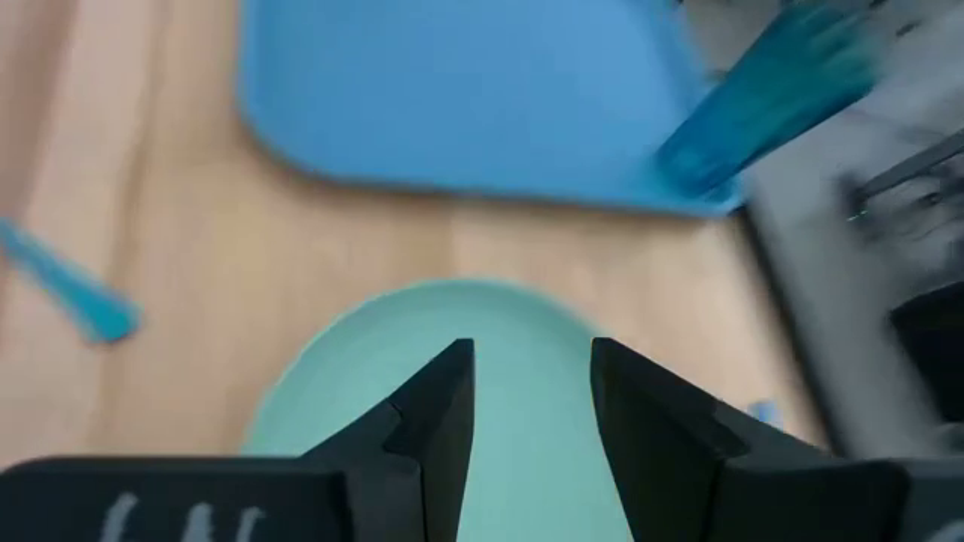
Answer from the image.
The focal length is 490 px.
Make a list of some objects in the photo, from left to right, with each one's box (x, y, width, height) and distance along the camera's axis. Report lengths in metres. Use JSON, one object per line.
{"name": "blue plastic utensil", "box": [0, 218, 139, 124], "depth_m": 0.233}
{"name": "blue tray", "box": [236, 0, 505, 215], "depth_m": 0.443}
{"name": "light green plate", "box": [243, 280, 385, 262], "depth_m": 0.283}

